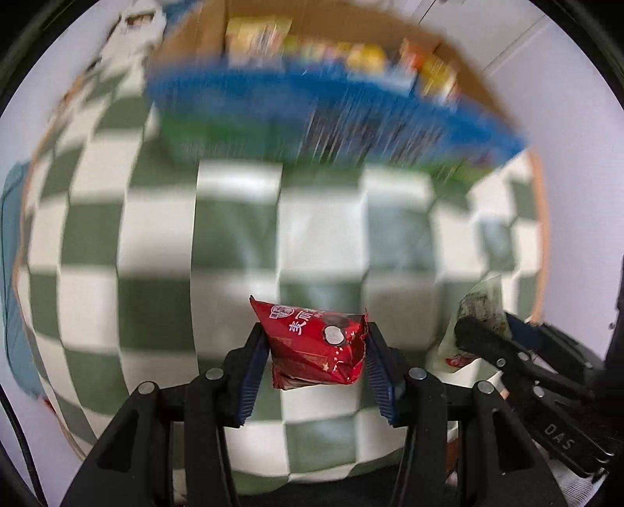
- How much more distant than the blue box seen at <312, 117> is the point at <305, 215> (inches)?
- roughly 2.3 inches
- How much is the distance from the blue box seen at <312, 117> to the red snack packet seen at <318, 351> (inches)?
- roughly 6.8 inches
- Is the point at <299, 256> or the red snack packet seen at <318, 351> the nearer one?
- the red snack packet seen at <318, 351>
- Note to self: check how much farther the point at <395, 193> is from the camera than the point at <153, 178>. (in inches)
- roughly 2.3 inches
- I'd like the distance from the camera to the point at <194, 133>. (in inches)
- roughly 6.7 inches
- Could you work out the distance between the point at <305, 215> and the point at <395, 193> (inches)?
- roughly 4.2 inches
